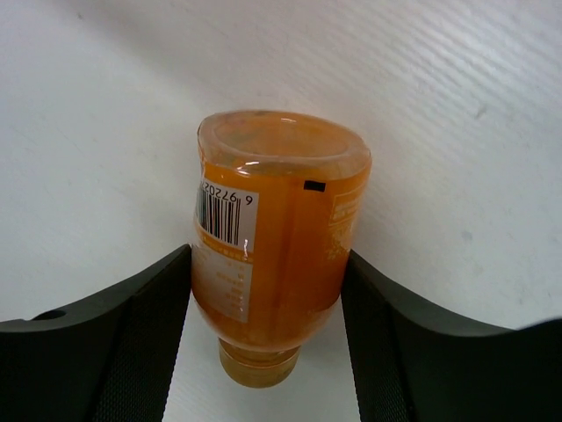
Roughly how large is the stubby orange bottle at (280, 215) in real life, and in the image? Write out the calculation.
True span: about 12.2 cm
Edges: (272, 384), (286, 112)
Apparent span = sqrt((286 - 272)^2 + (384 - 112)^2) = 272 px
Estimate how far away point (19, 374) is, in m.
0.055
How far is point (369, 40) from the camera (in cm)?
14.4
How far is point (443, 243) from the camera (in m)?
0.161
